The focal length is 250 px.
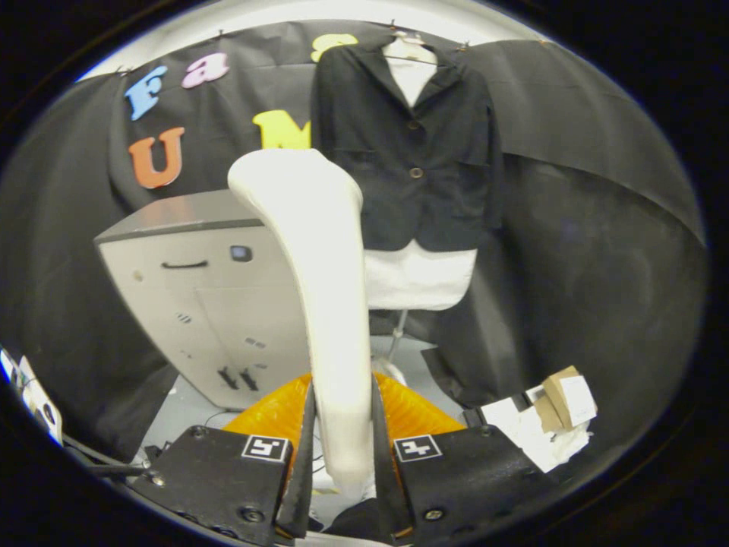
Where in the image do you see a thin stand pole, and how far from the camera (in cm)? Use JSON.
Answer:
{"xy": [398, 334], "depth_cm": 89.5}

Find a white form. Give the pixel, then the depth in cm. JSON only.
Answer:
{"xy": [419, 277], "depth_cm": 58.2}

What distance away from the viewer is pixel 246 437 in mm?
59

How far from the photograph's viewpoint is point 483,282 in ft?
3.49

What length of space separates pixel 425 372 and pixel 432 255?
3.122ft

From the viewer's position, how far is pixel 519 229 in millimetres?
763

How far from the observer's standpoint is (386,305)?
0.62 m

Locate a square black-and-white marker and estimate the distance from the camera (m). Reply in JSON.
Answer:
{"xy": [266, 447], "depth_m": 0.056}

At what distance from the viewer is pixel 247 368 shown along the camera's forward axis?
2.052 feet

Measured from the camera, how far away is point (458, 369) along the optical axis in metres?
1.21

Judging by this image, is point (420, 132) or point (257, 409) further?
point (420, 132)

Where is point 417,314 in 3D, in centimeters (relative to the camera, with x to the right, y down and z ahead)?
(30.3, 26.8, 135.6)

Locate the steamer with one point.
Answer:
(319,289)

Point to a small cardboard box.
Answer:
(566,399)

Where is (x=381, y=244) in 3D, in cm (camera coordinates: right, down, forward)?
(3.8, -7.4, 53.8)

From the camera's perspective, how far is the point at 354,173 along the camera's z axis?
464 millimetres

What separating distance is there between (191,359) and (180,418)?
25.42 inches

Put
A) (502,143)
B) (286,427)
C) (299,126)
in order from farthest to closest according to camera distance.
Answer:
(299,126), (502,143), (286,427)

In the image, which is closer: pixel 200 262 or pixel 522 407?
pixel 200 262

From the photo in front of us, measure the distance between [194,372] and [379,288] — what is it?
70.9 cm

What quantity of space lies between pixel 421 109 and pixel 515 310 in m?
0.92

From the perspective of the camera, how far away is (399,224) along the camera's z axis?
1.704 feet
